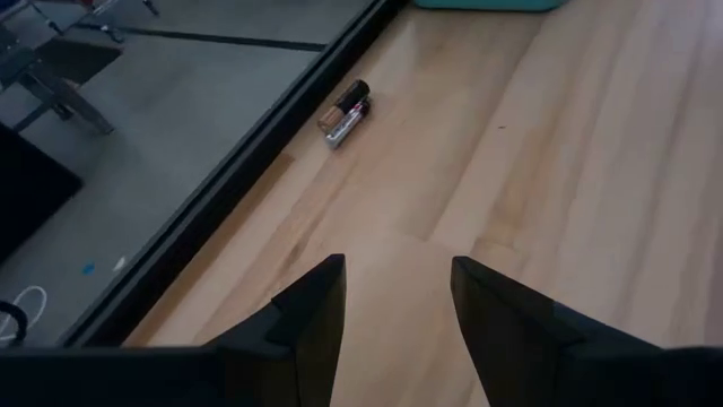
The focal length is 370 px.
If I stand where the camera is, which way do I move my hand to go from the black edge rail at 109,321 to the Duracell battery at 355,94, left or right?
Right.
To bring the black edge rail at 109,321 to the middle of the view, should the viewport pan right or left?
Left.
